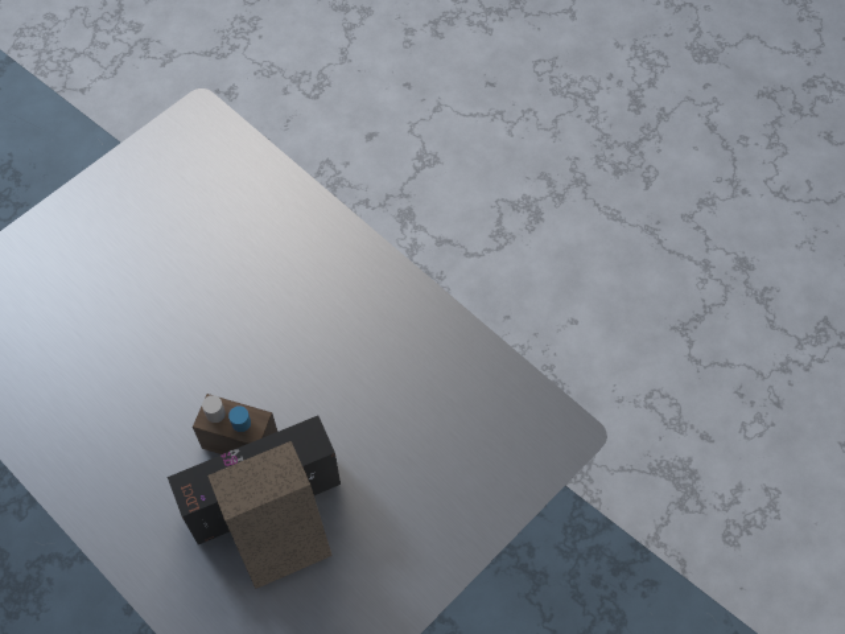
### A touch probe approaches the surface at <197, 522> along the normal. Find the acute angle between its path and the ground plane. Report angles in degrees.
0 deg

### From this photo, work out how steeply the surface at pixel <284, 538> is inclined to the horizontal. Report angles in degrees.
79 deg

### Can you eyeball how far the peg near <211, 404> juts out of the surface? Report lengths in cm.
2 centimetres

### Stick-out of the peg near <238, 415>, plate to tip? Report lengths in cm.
2 centimetres

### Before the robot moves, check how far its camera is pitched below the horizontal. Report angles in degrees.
62 deg

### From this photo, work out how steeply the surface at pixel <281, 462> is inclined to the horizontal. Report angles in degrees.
11 deg

